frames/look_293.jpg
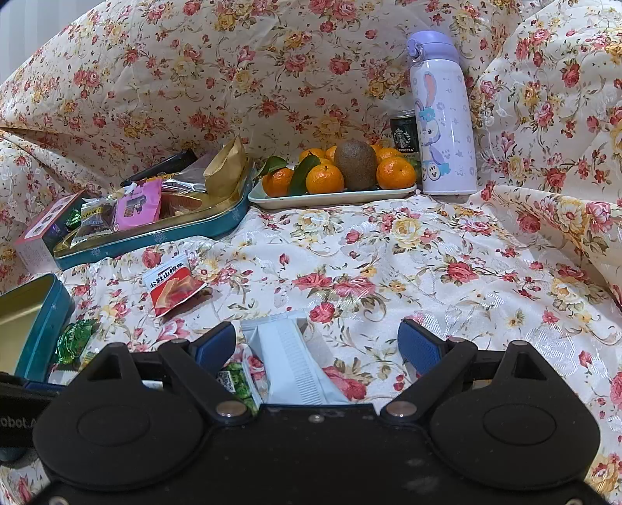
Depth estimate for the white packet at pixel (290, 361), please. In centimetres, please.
11.6
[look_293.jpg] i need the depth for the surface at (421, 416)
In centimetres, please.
5.2
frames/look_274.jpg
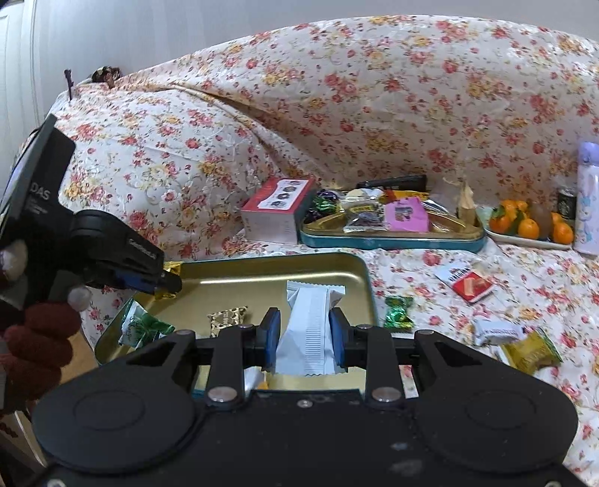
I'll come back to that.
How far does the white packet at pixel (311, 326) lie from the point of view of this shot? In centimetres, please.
12.4
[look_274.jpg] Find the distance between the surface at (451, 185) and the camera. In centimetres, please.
49.0
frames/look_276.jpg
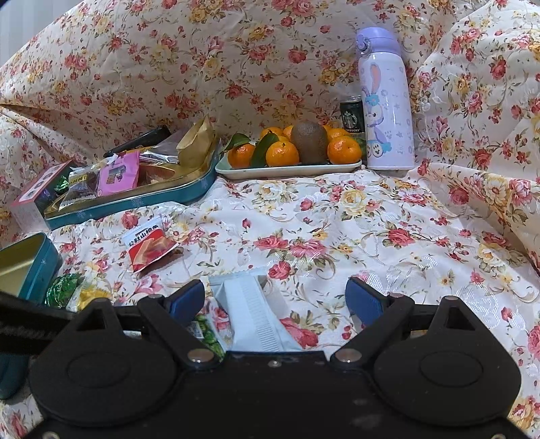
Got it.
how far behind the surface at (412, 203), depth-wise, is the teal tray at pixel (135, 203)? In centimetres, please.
4.6
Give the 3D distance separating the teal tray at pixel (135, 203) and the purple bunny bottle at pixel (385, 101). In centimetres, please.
32.2
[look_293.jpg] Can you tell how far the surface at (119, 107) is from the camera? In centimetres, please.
32.1
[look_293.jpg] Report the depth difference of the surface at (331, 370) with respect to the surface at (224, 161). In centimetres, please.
-16.6
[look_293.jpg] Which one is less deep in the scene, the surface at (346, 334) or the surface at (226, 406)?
surface at (226, 406)
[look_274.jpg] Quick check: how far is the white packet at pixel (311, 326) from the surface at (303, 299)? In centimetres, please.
1.9
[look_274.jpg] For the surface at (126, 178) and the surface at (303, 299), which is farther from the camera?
surface at (126, 178)
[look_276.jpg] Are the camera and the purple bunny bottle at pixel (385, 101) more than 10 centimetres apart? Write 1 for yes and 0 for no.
1
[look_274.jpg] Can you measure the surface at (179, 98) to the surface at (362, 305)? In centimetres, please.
53.0
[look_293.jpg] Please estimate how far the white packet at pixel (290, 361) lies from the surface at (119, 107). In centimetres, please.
44.7
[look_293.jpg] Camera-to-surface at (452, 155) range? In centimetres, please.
26.2
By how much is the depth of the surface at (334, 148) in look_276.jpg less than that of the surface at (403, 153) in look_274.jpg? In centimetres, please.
20.0
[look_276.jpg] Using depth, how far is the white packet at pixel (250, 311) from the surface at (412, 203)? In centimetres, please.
19.2
